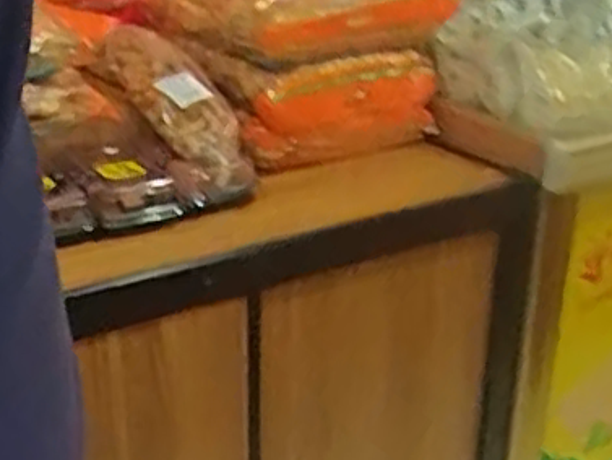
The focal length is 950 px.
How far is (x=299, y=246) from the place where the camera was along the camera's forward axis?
1.441 meters

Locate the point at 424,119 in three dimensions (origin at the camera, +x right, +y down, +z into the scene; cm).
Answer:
(16.7, -15.5, 134.2)

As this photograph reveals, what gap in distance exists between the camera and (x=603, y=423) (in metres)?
1.538

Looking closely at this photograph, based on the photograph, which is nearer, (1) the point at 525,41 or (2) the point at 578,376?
(1) the point at 525,41

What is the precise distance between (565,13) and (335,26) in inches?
15.69

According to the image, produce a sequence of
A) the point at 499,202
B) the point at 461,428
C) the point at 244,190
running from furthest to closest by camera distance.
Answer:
the point at 461,428
the point at 499,202
the point at 244,190

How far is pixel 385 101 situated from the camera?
132.8 centimetres

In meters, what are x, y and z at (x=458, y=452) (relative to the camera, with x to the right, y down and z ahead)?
(0.231, 0.337, 1.445)

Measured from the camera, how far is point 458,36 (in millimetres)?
1348

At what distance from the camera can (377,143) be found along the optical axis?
133.0 centimetres

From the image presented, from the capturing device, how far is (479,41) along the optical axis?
133.4 cm

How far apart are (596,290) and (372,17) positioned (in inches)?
20.43

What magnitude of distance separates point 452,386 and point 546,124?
1.308 ft

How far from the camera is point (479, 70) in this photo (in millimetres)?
1331

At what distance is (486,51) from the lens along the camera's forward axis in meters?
1.330

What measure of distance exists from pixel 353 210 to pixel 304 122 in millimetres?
137

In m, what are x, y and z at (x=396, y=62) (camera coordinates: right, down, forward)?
(0.125, -0.231, 1.314)

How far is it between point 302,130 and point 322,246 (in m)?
0.207

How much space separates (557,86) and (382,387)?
18.95 inches

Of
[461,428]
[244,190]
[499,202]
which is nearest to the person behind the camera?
[244,190]

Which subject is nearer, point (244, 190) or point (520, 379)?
point (244, 190)

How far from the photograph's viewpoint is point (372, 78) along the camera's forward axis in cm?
129.4

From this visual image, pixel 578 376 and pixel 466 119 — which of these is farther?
pixel 578 376
